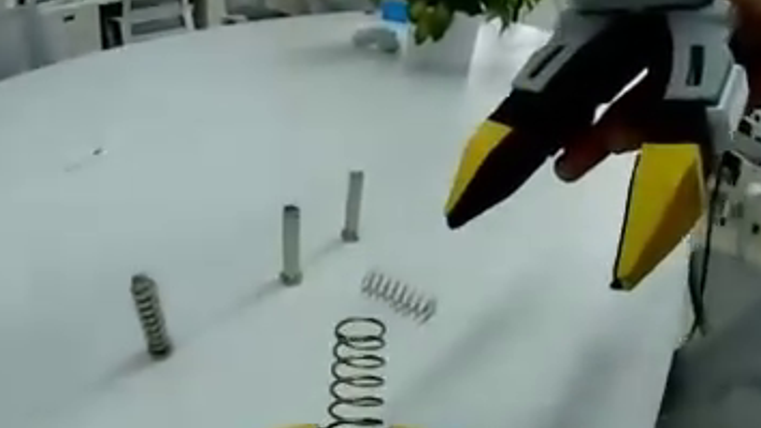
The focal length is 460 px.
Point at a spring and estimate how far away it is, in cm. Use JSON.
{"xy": [403, 297], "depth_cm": 31.3}
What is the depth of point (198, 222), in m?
0.368
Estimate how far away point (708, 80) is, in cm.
12.1
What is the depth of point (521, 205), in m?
0.435
